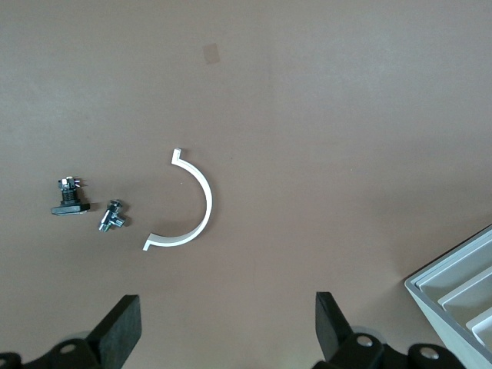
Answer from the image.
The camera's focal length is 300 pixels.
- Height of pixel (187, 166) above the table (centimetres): 2
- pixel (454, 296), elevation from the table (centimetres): 9
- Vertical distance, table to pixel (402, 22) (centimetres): 0
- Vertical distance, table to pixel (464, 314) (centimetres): 12
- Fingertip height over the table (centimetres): 38
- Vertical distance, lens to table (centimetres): 52
